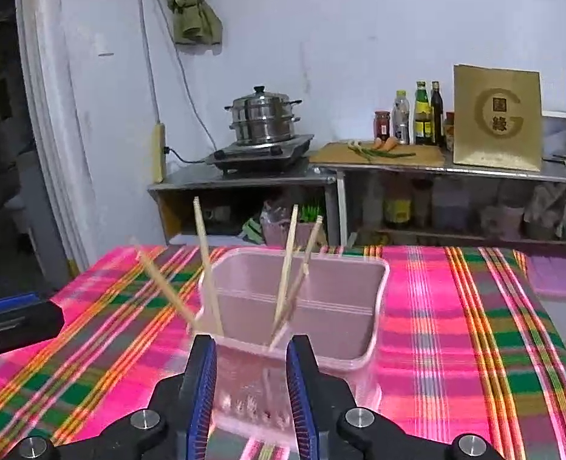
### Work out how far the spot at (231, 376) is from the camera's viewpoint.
10.8 in.

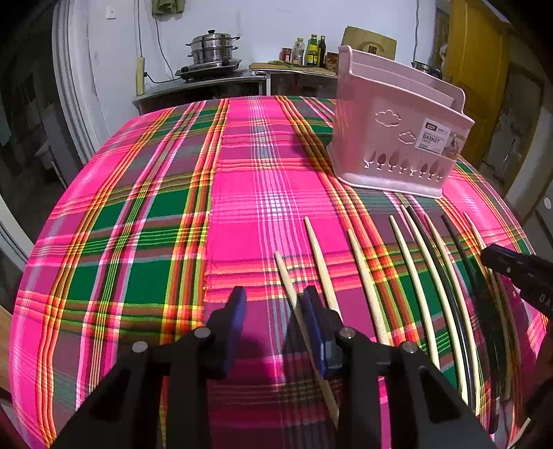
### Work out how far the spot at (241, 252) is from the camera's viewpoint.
5.7 in.

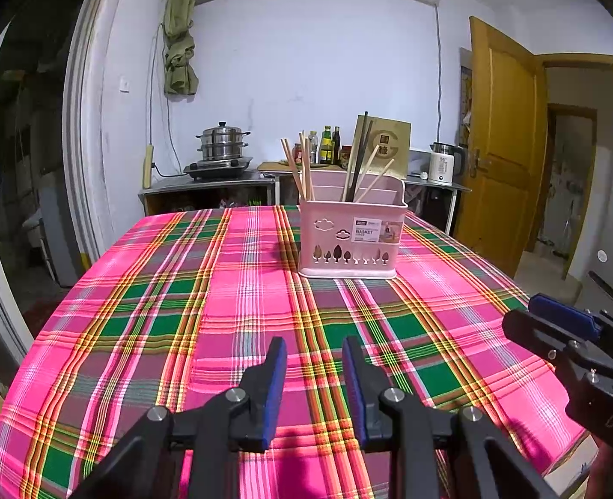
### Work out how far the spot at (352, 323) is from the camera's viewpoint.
10.9 in.

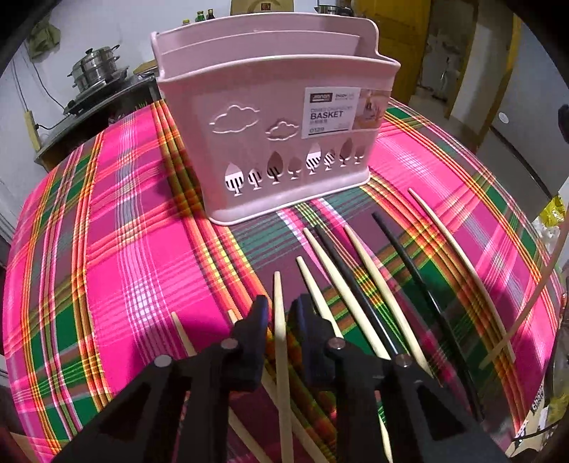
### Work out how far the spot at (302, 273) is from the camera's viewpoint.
5.3 in.

